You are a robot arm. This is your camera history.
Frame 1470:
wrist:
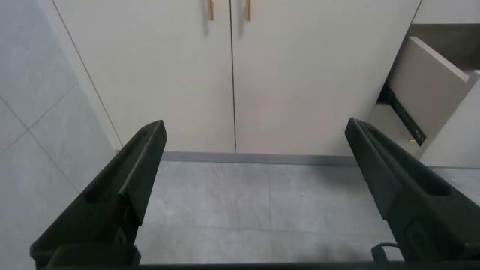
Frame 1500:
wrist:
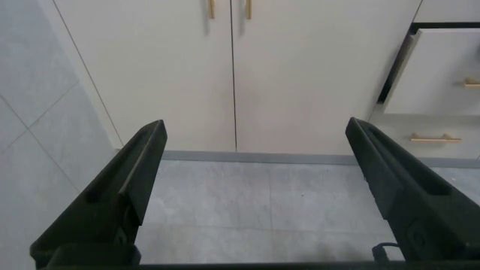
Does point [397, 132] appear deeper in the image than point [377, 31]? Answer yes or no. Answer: Yes
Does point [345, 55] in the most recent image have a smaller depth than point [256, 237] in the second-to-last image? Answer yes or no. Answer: Yes
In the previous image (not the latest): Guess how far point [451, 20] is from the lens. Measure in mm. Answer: 555
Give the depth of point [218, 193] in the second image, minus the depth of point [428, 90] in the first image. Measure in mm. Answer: 382
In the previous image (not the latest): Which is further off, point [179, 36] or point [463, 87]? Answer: point [179, 36]
